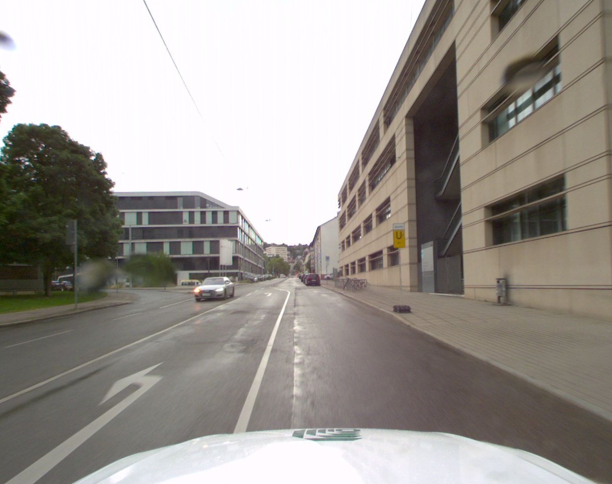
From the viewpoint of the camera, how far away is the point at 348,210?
64.8m

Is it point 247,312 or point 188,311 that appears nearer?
point 247,312

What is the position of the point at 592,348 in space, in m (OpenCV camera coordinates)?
(5.24, 1.93, 7.30)

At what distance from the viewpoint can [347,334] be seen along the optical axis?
10.0 meters

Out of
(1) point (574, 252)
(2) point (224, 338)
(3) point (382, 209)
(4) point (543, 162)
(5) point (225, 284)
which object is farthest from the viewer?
(3) point (382, 209)

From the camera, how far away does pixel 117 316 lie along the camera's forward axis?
57.8 ft

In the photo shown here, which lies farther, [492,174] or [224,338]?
[492,174]

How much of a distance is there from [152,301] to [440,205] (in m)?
22.1

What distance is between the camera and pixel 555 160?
41.9ft

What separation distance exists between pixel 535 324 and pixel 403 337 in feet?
12.1

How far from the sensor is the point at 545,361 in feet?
21.3

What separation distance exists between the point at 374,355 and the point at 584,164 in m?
8.68

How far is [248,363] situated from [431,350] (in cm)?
348

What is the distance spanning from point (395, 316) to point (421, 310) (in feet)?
4.41

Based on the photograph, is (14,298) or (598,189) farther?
(14,298)

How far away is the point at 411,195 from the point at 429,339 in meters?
22.0

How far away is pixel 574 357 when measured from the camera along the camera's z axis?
6.69 meters

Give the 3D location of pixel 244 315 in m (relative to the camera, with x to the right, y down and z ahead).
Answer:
(-2.27, 2.74, 15.58)

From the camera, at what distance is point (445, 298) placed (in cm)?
1944

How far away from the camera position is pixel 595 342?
787cm

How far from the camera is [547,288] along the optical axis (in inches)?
514

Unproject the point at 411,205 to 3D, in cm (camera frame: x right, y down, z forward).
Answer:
(762, -252, 2981)

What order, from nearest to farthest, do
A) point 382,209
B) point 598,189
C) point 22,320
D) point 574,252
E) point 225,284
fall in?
point 598,189 < point 574,252 < point 22,320 < point 225,284 < point 382,209
